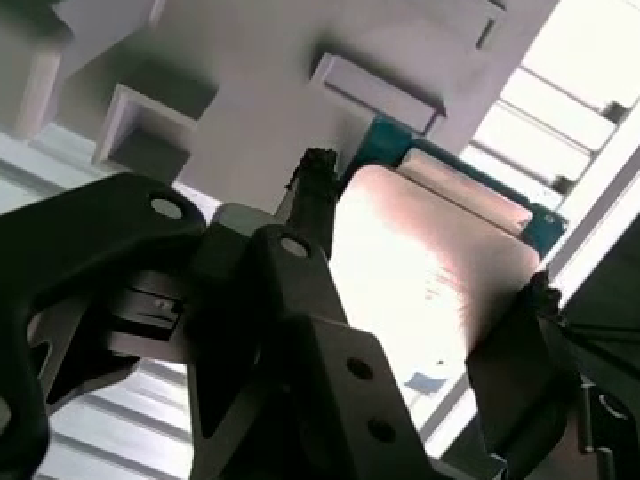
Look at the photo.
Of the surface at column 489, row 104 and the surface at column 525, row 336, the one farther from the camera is the surface at column 489, row 104.
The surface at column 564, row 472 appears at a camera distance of 10 cm.
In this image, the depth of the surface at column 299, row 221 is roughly 12 cm.
